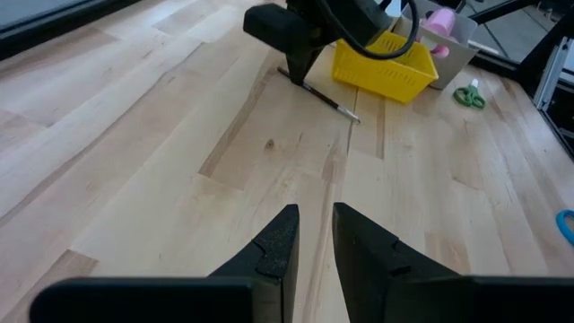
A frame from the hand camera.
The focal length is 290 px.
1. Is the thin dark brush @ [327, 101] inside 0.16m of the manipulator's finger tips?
no
